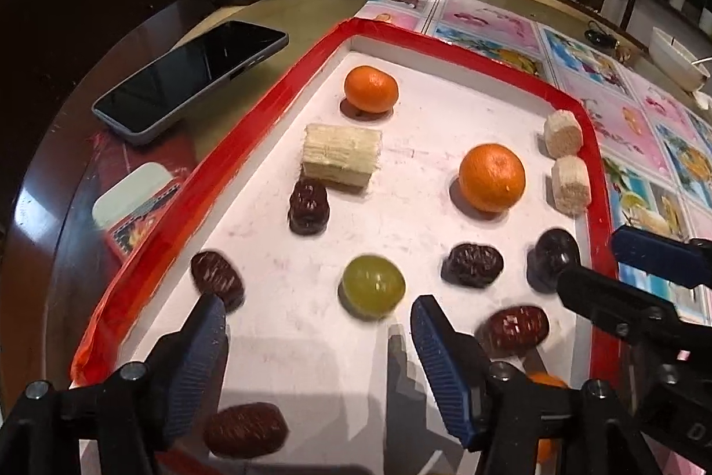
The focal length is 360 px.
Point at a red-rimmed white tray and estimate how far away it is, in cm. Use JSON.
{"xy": [461, 61], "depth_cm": 24.4}
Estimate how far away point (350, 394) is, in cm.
12.4
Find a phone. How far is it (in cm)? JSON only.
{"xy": [192, 82], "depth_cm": 23.8}
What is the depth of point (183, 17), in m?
0.432
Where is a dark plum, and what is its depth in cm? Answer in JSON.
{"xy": [554, 257], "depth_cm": 14.3}
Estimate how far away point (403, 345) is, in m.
0.137
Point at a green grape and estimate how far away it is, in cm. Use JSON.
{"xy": [373, 285], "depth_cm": 13.3}
